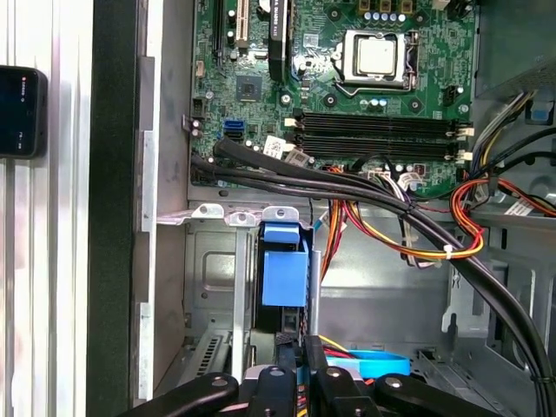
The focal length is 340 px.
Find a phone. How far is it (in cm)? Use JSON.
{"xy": [23, 86], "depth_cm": 30.1}
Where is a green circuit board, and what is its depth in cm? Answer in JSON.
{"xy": [445, 64], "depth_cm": 30.3}
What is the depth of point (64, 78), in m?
0.315
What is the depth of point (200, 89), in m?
0.298
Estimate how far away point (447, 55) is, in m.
0.303
